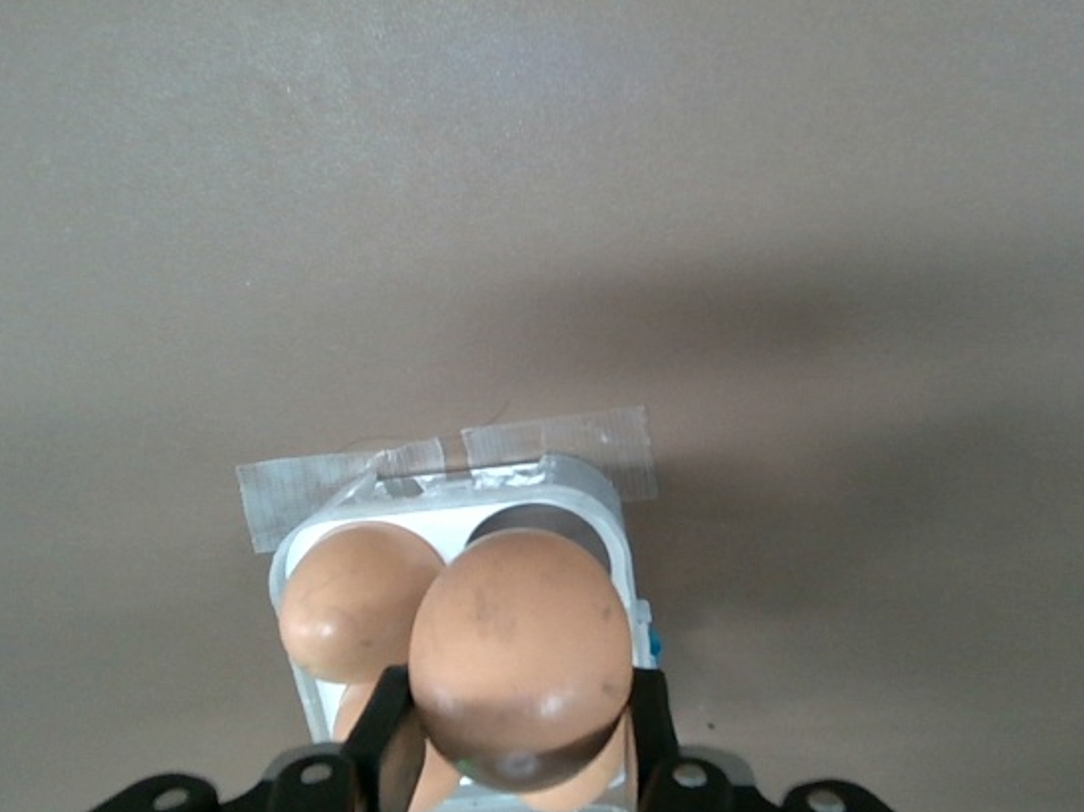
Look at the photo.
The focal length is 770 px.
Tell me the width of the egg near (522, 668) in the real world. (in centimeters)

Approximately 4.1 centimeters

